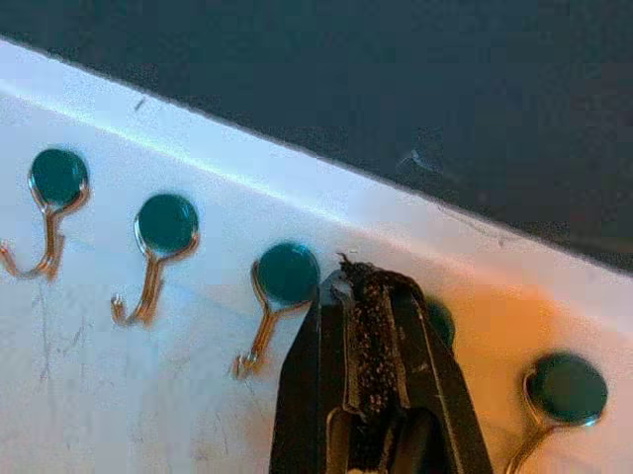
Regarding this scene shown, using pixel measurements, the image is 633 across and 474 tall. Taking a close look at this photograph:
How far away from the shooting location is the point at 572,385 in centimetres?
11.0

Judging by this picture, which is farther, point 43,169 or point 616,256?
point 43,169

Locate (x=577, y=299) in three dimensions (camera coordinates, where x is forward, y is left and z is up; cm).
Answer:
(11.1, -7.2, -1.9)

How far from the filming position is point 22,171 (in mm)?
140

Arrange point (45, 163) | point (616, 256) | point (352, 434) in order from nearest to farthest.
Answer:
point (352, 434), point (616, 256), point (45, 163)

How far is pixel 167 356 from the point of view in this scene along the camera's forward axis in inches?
5.28

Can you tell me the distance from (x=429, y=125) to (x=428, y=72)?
1.6 cm

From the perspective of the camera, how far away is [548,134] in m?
0.11

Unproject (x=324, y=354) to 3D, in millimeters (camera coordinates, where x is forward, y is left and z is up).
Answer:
(74, -2, -23)

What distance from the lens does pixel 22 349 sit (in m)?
0.14

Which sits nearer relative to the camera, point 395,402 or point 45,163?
point 395,402

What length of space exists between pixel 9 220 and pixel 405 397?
5.82 inches

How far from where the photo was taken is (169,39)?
130 mm

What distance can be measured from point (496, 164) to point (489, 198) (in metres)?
0.01

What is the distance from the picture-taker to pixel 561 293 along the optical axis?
11.2 cm

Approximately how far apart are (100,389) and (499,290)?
0.444 feet

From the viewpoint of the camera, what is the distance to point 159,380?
135 millimetres

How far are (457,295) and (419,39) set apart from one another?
76 millimetres

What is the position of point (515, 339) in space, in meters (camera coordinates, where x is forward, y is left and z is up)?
(0.113, -0.056, -0.030)

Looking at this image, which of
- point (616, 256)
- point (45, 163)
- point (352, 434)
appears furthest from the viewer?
point (45, 163)

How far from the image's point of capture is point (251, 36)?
126 millimetres

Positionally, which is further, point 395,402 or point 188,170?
point 188,170
